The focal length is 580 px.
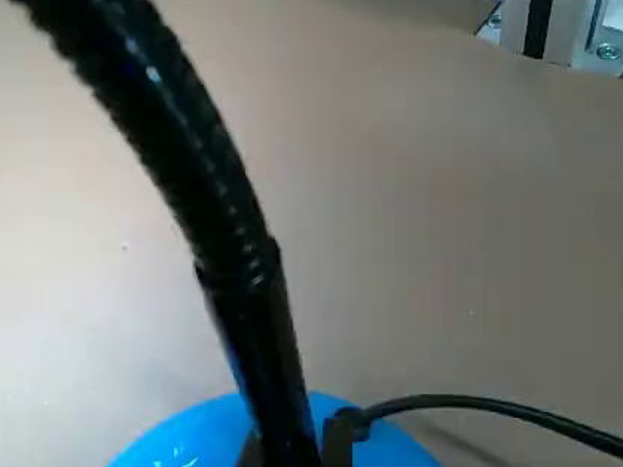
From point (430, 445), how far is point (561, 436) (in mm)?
43

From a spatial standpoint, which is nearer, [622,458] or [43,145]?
[622,458]

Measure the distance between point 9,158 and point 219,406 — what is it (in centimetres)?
20.7

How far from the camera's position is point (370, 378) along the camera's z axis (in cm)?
20.8

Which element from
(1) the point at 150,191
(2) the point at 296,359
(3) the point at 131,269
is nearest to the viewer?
(2) the point at 296,359

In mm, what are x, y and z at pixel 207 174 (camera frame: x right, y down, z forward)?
(-12, -7, 65)

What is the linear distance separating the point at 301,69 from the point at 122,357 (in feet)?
0.597

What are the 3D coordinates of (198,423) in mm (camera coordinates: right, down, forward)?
(-38, 65, 197)

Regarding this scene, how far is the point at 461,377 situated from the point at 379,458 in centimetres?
4.4

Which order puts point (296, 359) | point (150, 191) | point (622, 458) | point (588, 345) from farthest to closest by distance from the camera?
point (150, 191) > point (588, 345) > point (622, 458) > point (296, 359)

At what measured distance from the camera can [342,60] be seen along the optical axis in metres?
0.321

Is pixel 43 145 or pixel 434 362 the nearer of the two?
pixel 434 362

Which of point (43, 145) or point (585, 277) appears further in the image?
point (43, 145)

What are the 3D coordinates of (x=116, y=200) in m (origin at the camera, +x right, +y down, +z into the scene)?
(-0.096, -0.016, 0.288)

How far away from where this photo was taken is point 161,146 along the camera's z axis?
6.2 cm

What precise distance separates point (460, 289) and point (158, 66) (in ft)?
0.606

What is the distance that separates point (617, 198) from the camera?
0.767ft

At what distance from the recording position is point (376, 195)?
0.259 meters

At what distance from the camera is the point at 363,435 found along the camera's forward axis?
18.3 centimetres

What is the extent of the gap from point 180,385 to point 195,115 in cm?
17.8

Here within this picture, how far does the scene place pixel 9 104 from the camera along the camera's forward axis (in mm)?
353

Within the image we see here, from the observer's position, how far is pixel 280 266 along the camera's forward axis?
0.079 metres

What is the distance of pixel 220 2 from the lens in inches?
15.03
